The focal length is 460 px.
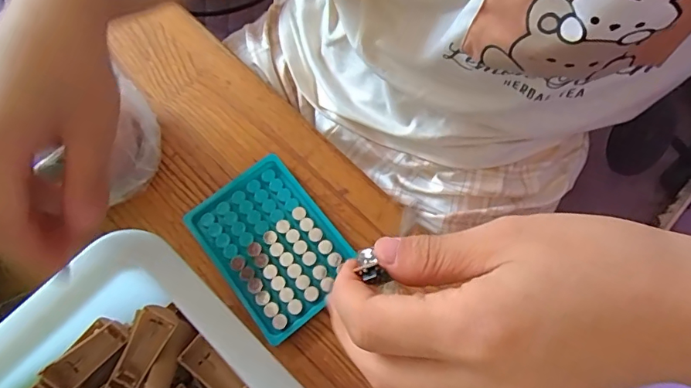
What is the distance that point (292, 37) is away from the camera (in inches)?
17.62

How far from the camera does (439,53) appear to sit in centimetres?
28.8

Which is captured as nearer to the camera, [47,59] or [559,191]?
[47,59]

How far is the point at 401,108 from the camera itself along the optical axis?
38.9cm

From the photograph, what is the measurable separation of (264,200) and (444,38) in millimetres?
198

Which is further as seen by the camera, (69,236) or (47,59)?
(69,236)

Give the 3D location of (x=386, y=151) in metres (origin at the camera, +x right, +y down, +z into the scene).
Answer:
(0.037, -0.038, 0.416)

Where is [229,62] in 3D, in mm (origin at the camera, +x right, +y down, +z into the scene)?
(-112, -127, 441)

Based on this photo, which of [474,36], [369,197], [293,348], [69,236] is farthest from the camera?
[369,197]

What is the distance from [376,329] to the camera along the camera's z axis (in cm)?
14.6

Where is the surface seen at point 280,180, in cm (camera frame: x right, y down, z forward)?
(-5.6, -1.2, 39.6)

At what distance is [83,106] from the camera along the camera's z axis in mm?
204

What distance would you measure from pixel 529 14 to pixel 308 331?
0.870ft

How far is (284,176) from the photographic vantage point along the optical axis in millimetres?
397

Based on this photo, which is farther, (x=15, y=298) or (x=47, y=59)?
(x=15, y=298)

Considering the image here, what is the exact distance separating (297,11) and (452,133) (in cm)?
19.5

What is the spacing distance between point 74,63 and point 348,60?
0.800 ft

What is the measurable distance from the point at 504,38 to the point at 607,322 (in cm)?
15.6

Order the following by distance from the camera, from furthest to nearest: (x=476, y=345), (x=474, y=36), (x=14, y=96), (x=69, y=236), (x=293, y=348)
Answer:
(x=293, y=348)
(x=474, y=36)
(x=69, y=236)
(x=14, y=96)
(x=476, y=345)

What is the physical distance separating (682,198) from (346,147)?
342 mm

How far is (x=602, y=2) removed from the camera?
185 mm

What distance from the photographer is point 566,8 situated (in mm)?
203

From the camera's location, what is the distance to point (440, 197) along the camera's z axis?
408 millimetres
